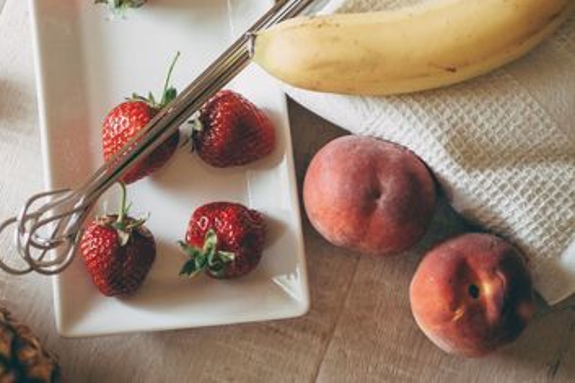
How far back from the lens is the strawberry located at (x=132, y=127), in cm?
Depth: 72.3 cm.
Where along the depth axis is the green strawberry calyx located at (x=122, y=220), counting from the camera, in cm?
Maybe 72.5 cm.
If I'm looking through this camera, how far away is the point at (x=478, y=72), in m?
About 0.705 m.
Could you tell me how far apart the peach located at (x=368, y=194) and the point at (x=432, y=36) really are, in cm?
My estimate is 8.6 cm.
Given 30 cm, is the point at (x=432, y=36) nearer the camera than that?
no
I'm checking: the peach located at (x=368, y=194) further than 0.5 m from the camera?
yes
